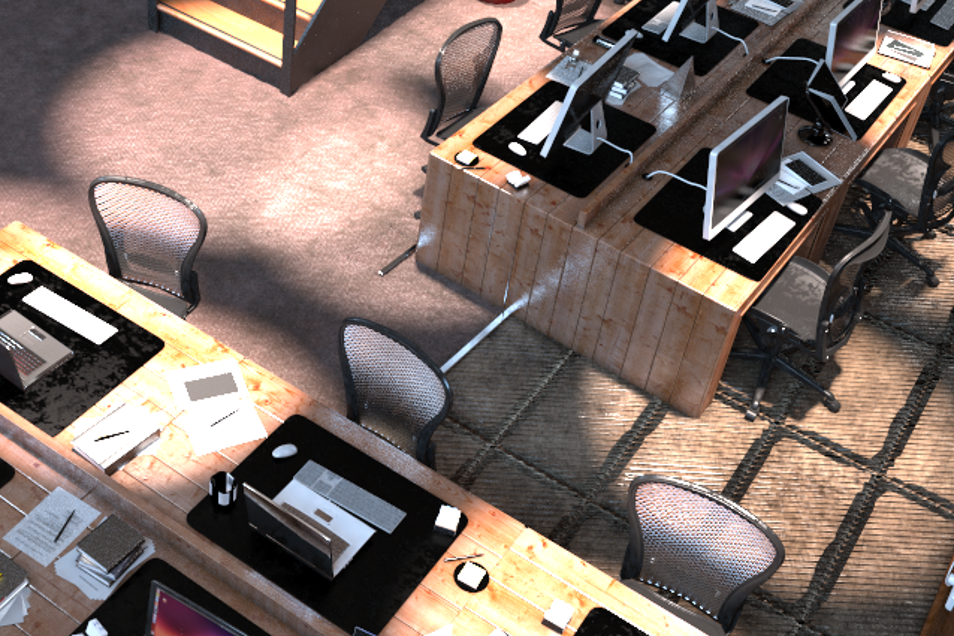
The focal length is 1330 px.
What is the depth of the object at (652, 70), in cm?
767.4
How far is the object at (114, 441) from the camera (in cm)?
516.3
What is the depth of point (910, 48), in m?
8.04
